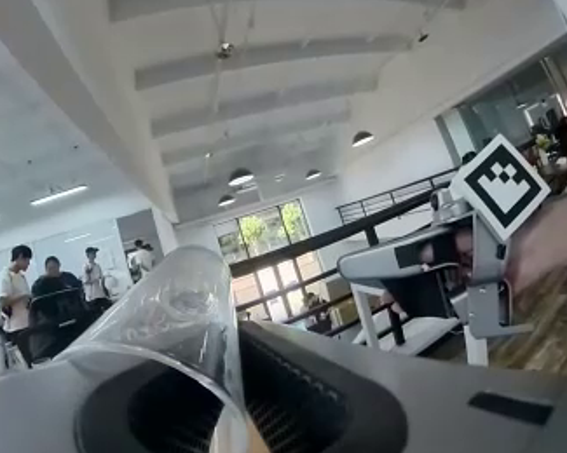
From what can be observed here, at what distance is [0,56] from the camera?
4.619 feet

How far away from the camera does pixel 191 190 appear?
653.4 centimetres

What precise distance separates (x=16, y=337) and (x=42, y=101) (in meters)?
3.34

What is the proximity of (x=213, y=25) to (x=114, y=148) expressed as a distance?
2.20 metres

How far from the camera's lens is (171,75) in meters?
3.21

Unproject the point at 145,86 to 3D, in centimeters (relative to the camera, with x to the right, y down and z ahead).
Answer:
(-191.4, -200.8, 308.9)

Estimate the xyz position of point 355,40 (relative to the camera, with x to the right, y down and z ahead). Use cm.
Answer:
(146.3, -338.6, 424.9)

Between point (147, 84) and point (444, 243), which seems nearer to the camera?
point (444, 243)

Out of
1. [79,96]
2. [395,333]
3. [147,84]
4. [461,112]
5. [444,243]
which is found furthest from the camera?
[461,112]

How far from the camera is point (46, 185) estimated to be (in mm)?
4273

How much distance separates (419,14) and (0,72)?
646.0 cm

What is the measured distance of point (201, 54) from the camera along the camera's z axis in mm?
3183

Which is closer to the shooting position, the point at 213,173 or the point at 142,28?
the point at 142,28

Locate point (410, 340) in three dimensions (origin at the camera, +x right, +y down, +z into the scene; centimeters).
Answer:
(91.2, 80.8, 178.9)

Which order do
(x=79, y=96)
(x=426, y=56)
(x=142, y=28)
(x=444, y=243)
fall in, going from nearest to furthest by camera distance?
(x=444, y=243) → (x=79, y=96) → (x=142, y=28) → (x=426, y=56)

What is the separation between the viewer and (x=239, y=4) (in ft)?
8.03

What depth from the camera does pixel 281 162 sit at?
22.855 ft

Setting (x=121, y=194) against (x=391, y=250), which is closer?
(x=391, y=250)

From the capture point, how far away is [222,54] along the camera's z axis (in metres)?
2.19

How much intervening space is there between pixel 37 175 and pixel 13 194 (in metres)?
0.87

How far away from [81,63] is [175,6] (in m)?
1.65

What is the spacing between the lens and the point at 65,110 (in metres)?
1.10

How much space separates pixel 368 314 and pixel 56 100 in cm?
212.1
